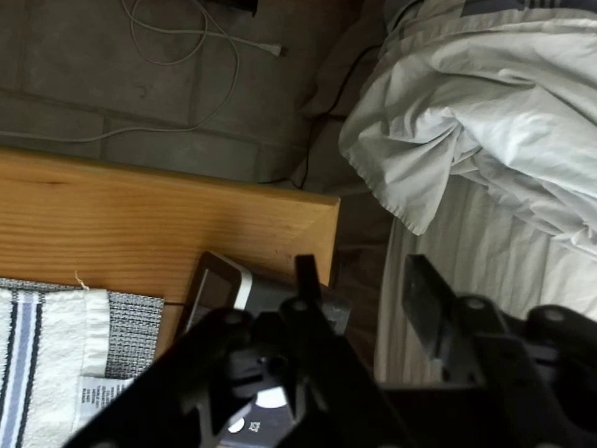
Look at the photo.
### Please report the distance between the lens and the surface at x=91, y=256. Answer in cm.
27.9 cm

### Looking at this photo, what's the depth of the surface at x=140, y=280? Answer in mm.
291 mm

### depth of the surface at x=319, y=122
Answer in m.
0.904 m

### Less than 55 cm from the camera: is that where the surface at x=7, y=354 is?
yes

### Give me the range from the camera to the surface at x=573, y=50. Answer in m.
0.411 m

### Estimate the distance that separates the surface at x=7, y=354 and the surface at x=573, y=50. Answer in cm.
49.5 cm

